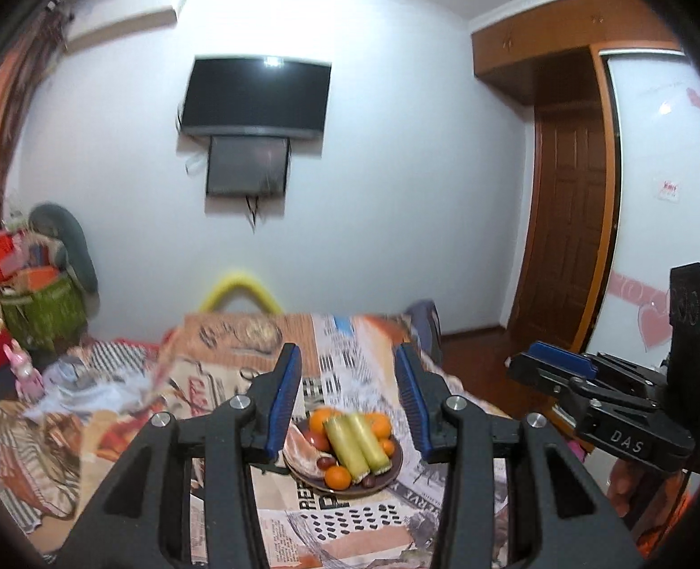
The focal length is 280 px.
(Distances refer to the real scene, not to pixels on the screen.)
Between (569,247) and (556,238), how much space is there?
136mm

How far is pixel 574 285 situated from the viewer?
1.50 metres

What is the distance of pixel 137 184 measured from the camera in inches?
40.13

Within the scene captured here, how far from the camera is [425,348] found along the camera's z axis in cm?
155.6

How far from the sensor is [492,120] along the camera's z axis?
5.187 ft

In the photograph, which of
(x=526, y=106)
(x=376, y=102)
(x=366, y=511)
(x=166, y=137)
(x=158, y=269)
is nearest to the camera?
(x=366, y=511)

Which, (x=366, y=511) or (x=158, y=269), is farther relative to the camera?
(x=158, y=269)

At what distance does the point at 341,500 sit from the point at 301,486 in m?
0.06

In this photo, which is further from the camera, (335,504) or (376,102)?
(376,102)

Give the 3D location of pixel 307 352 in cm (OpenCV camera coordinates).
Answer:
(-10.7, 17.1, 66.8)

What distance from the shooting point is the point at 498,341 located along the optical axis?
2061 millimetres

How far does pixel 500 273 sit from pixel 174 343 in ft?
7.32

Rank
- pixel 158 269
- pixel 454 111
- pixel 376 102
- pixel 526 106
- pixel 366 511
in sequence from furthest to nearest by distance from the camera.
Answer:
pixel 526 106 > pixel 454 111 > pixel 376 102 > pixel 158 269 > pixel 366 511

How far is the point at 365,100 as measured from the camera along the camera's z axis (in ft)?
4.21

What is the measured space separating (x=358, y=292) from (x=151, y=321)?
4.014 feet

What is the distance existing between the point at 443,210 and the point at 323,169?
80.8 centimetres

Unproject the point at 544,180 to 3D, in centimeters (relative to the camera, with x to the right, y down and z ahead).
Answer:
(152.9, -81.1, 165.7)

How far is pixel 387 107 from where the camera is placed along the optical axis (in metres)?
1.33

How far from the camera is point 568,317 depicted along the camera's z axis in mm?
1547

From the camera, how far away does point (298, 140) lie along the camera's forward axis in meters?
1.25

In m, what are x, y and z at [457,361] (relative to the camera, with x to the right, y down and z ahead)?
(0.747, 0.536, 1.777)

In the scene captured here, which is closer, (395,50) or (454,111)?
(395,50)

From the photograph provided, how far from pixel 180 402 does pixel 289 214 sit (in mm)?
1113
